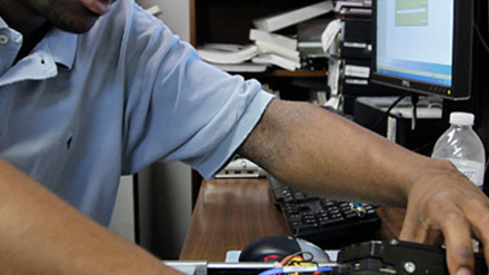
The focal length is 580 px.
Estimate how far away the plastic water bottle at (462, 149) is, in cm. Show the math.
Endpoints: (472, 114), (472, 183)
True size ≈ 13.9 cm
Size in pixels = 183 − 114 = 69 px
Distance = focal length × true size / size in pixels = 580 × 13.9 / 69 = 116.8 cm
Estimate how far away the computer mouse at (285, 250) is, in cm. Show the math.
Endpoints: (238, 258), (331, 259)
True size ≈ 12.0 cm
Size in pixels = √((331 − 238)² + (259 − 258)²) = 93 px
Distance = focal length × true size / size in pixels = 580 × 12.0 / 93 = 74.8 cm
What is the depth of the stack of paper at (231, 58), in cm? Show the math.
Endpoints: (196, 51), (260, 52)
True size ≈ 21.4 cm
Size in pixels = √((260 − 196)² + (52 − 51)²) = 64 px
Distance = focal length × true size / size in pixels = 580 × 21.4 / 64 = 193.9 cm
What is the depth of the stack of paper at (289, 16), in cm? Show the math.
Endpoints: (254, 29), (334, 6)
True size ≈ 28.7 cm
Size in pixels = √((334 − 254)² + (29 − 6)²) = 83 px
Distance = focal length × true size / size in pixels = 580 × 28.7 / 83 = 200.6 cm
